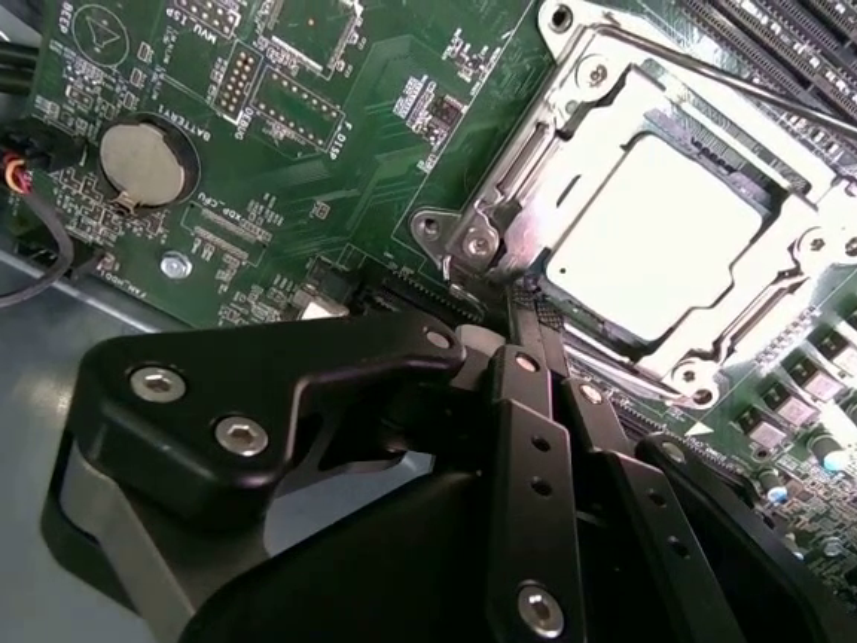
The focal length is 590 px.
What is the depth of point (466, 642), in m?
0.066
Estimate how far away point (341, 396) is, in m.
0.095
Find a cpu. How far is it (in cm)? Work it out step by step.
Position in the image: (653, 246)
Opposite edges: (604, 318), (710, 174)
Apparent span = √((710 − 604)² + (318 − 174)²) = 179 px
Actual span ≈ 4.2 cm
Distance from the camera = focal length × actual span ÷ apparent span = 590 × 4.2 ÷ 179 = 13.8 cm
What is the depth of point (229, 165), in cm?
14.5
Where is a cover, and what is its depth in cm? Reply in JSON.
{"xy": [588, 104], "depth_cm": 13.0}
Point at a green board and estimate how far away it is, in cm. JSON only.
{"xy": [299, 90], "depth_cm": 13.5}
